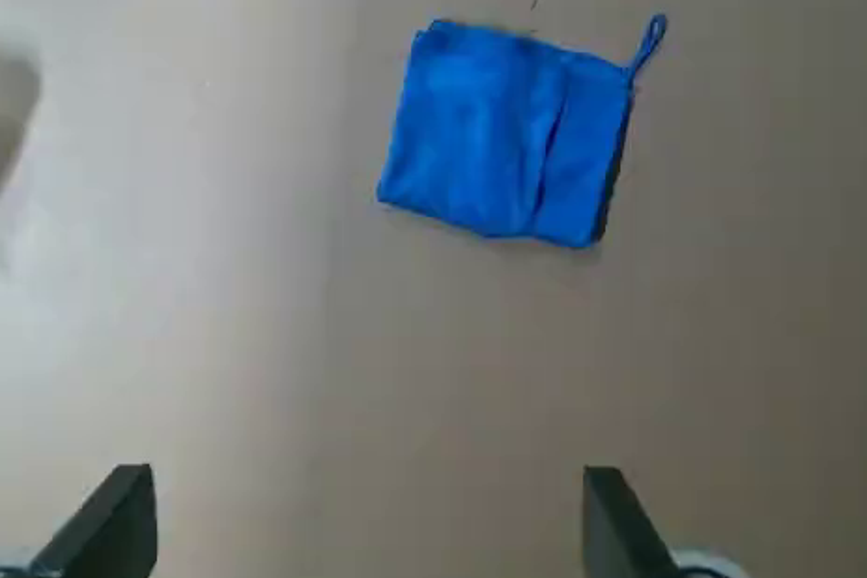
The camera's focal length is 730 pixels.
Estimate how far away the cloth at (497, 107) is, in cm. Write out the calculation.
True size ≈ 17.1 cm
Endpoints: (403, 85), (623, 137)
Size in pixels = √((623 − 403)² + (137 − 85)²) = 226 px
Depth = focal length × true size / size in pixels = 730 × 17.1 / 226 = 55.2 cm
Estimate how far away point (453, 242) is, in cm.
57.2
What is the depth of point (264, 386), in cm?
59.6
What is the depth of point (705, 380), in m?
0.58
